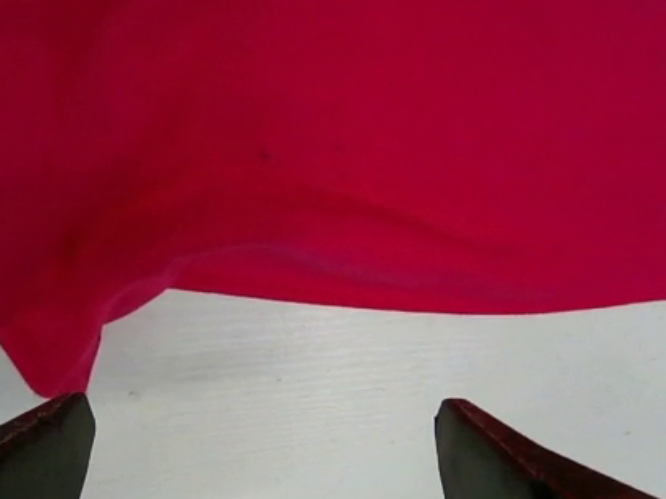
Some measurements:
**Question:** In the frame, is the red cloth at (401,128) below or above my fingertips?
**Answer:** above

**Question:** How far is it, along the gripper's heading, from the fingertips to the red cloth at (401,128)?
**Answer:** 9.6cm

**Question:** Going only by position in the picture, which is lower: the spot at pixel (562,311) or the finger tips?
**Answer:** the finger tips

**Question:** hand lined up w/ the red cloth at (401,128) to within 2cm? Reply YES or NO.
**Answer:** NO

